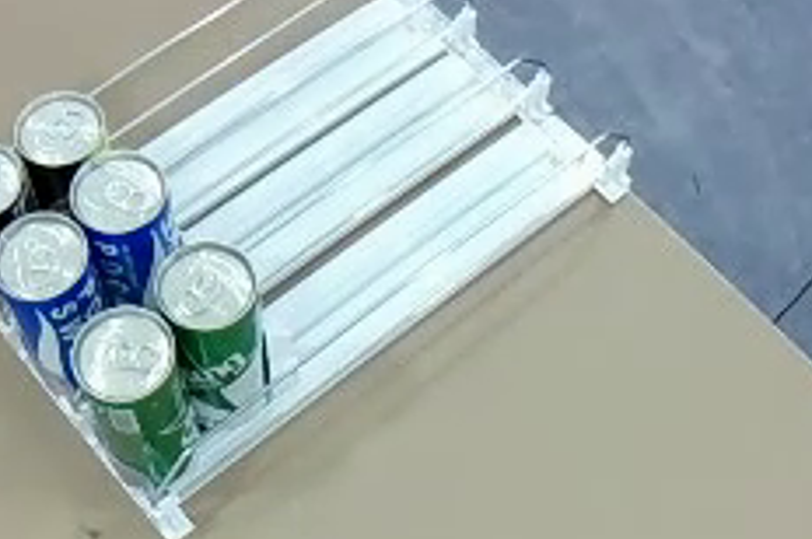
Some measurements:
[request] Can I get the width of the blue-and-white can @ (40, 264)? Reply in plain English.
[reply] 4.5cm, roughly.
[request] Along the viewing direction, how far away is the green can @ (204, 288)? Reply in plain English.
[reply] It's roughly 62.2cm from the lens.
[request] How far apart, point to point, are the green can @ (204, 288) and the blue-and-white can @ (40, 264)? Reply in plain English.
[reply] I'd say 8.7cm.
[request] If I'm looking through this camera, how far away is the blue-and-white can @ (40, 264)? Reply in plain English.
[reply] The camera is 62.2cm from the blue-and-white can @ (40, 264).
